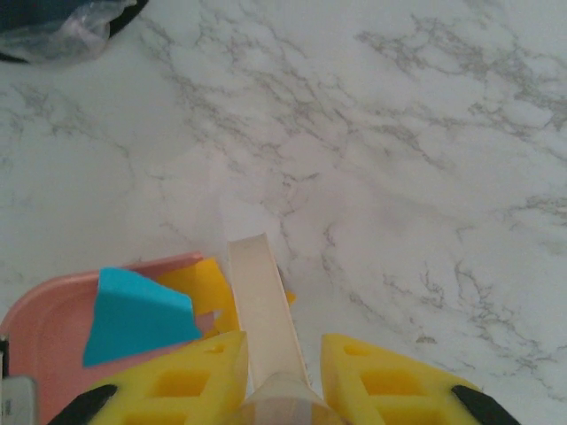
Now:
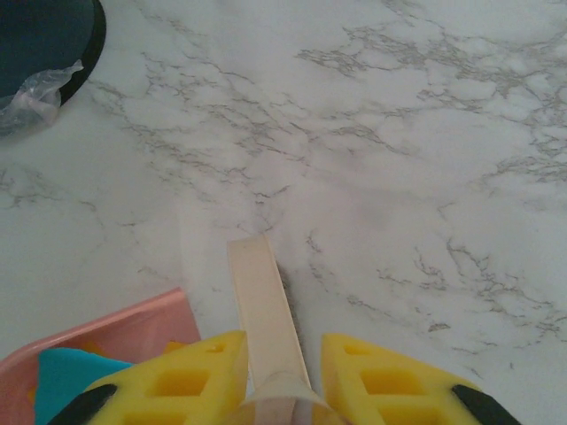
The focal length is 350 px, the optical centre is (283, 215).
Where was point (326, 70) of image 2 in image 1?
[383, 59]
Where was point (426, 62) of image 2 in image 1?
[488, 73]
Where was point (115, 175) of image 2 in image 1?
[152, 125]
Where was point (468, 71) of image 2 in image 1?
[528, 92]
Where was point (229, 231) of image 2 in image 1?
[252, 206]
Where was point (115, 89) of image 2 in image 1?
[165, 33]
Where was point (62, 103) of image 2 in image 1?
[110, 36]
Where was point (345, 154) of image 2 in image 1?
[380, 154]
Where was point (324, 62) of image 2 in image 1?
[383, 50]
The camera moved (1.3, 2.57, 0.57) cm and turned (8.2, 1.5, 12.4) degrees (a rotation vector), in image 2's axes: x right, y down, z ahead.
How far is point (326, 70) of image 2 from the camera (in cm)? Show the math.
Same point in image 1: (383, 59)
Lens distortion: small
Without the rotation = (383, 59) rotated by (-8.2, -1.5, -12.4) degrees = (340, 101)
Shift in y = 101 - 70 = 31 px
Pixels from centre = 101 - 215 = -114 px
Depth = (focal length * move down - pixels from centre * move ahead) / shift = (350 * 2.57 - (-114) * 0.57) / 31 = (899.5 - (-64.98)) / 31 = 964.48 / 31 = 31.1 cm
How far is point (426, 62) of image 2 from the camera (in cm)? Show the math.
Same point in image 1: (488, 73)
Lens distortion: small
Without the rotation = (488, 73) rotated by (-8.2, -1.5, -12.4) degrees = (438, 93)
Shift in y = 93 - 62 = 31 px
Pixels from centre = 93 - 215 = -122 px
Depth = (focal length * move down - pixels from centre * move ahead) / shift = (350 * 2.57 - (-122) * 0.57) / 31 = (899.5 - (-69.54)) / 31 = 969.04 / 31 = 31.3 cm
